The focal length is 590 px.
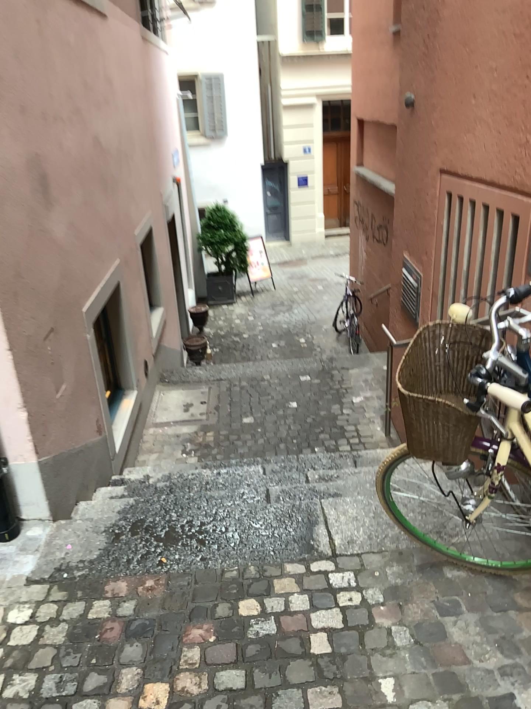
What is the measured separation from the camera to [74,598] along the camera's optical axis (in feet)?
7.45

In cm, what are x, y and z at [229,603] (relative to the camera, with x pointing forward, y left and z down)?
(219, 13, 95)

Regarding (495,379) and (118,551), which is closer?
(495,379)

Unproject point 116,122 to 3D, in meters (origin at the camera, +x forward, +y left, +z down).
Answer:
(4.84, 1.21, -1.84)

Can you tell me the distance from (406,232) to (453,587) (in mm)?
2737

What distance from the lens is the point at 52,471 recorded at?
9.09 ft

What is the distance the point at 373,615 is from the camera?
82.4 inches

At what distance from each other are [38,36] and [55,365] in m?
1.66

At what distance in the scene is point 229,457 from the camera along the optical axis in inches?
172

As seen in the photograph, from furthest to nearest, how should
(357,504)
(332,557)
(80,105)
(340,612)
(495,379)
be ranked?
(80,105), (357,504), (332,557), (340,612), (495,379)

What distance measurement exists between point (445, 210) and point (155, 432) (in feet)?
9.34

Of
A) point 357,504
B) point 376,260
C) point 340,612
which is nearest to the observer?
point 340,612

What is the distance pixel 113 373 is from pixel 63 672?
8.83 feet

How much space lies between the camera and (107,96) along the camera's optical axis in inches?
179

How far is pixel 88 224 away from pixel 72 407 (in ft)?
4.17

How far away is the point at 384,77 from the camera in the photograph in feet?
13.5

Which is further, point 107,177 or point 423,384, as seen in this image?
point 107,177

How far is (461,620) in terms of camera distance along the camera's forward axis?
2043 mm

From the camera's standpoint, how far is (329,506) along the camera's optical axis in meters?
2.80

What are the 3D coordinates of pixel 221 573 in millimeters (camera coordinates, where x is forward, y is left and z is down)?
(2354, 172, 901)

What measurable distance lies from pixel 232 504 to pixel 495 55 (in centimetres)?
240

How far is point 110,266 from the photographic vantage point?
4367 mm

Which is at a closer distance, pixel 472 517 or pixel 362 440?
pixel 472 517
